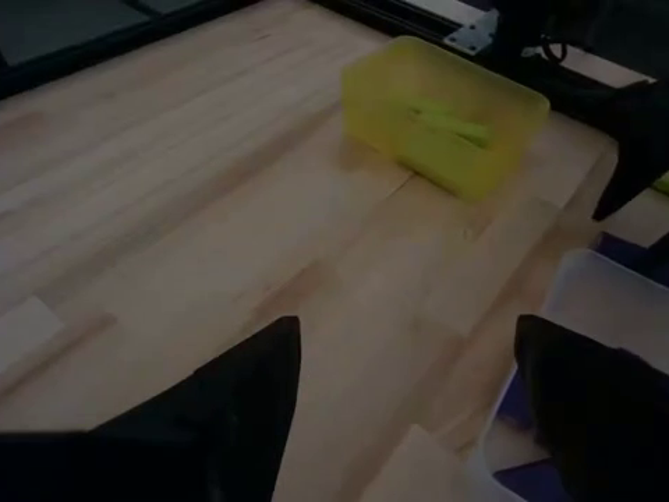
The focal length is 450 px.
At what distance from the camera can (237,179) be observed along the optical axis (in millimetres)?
440

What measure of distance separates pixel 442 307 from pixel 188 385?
0.305 m

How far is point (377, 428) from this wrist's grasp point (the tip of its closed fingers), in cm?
21.0

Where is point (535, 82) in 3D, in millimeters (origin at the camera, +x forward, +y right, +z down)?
(540, 249, -208)

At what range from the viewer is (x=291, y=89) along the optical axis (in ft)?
1.773

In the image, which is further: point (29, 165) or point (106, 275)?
point (29, 165)

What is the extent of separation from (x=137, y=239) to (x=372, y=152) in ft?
0.790

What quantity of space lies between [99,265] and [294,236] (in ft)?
0.511

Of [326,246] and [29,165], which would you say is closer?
[326,246]

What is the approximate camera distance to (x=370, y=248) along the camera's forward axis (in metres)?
0.391

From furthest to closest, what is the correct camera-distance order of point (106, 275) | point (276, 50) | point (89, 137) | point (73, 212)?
point (276, 50)
point (89, 137)
point (73, 212)
point (106, 275)

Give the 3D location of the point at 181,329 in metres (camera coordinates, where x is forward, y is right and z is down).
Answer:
(0.336, -0.110, 0.057)

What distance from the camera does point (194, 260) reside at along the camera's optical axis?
14.84 inches

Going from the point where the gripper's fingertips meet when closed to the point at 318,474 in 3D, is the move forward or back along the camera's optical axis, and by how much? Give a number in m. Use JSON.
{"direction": "forward", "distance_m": 0.168}

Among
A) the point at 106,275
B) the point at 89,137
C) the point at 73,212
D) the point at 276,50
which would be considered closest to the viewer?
the point at 106,275

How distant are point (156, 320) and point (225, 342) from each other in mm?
55

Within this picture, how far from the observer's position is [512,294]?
0.365 metres

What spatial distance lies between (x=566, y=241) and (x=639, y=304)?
8.1 centimetres

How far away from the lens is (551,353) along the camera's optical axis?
84mm

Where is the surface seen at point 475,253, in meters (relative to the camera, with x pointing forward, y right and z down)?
(0.393, 0.126, 0.002)

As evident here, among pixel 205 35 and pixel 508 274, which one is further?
pixel 205 35

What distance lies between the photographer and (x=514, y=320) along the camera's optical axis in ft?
1.150

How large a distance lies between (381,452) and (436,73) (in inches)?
15.58

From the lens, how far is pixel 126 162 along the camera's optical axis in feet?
1.468

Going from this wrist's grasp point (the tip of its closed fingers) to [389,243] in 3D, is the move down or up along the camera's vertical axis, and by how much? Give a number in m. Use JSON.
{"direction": "up", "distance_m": 0.027}

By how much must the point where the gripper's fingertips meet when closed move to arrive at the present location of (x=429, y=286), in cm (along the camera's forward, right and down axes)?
(25.9, 6.1, 0.9)

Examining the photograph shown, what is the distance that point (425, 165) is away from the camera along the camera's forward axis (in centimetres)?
44.1
